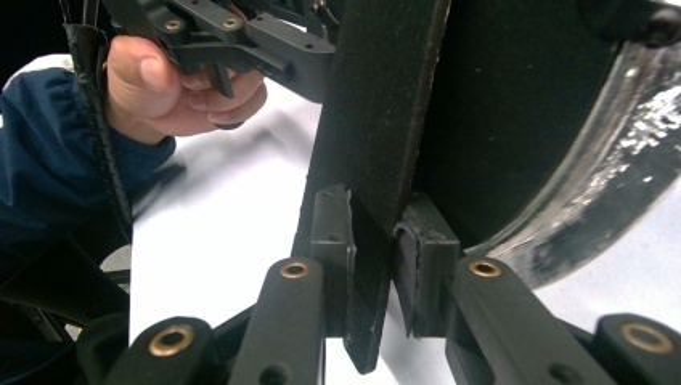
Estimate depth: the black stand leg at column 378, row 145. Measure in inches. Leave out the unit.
3.4
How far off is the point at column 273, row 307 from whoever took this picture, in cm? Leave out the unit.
5.8
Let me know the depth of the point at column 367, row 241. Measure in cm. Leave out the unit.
9.0
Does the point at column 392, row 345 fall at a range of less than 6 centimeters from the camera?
No
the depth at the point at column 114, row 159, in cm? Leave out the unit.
25.8
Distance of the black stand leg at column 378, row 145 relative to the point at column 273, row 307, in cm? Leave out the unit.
4.6
